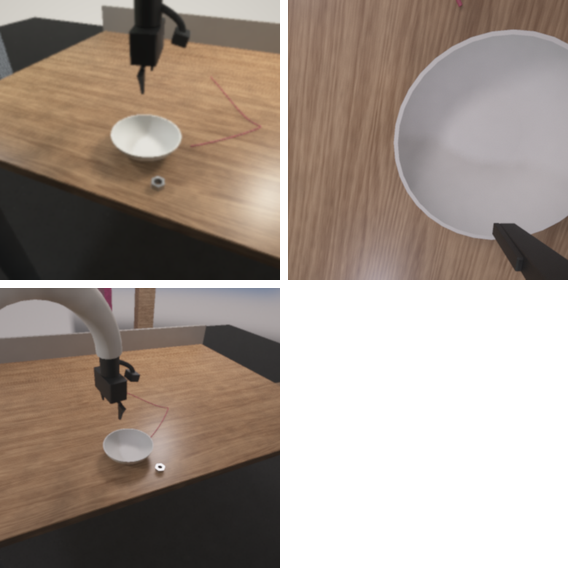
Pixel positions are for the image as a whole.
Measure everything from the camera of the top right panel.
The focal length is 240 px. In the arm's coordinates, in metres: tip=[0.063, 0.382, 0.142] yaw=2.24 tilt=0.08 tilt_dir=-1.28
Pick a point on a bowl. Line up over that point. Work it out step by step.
Bowl: pixel (495, 133)
Going straight down, the gripper lands at: (391, 148)
Error right in the picture ≈ 0.093 m
Error up in the picture ≈ 0.017 m
Picture right, in the arm's axes = (cos(yaw), sin(yaw)) = (cos(2.24), sin(2.24)) = (-0.620, 0.784)
Picture up, in the arm's axes = (-sin(yaw), cos(yaw)) = (-0.784, -0.620)
Move = error right × picture right + error up × picture up = 0.093 × (-0.620, 0.784) + 0.017 × (-0.784, -0.620) = (-0.071, 0.062) m
Goal = tip + move = (0.063, 0.382) + (-0.071, 0.062) = (-0.008, 0.444) m
Distance to move = √((-0.071)² + 0.062²) = 0.094 m
Lined up before moving (within 0.02 m)? 0.094 ≥ 0.02, so no
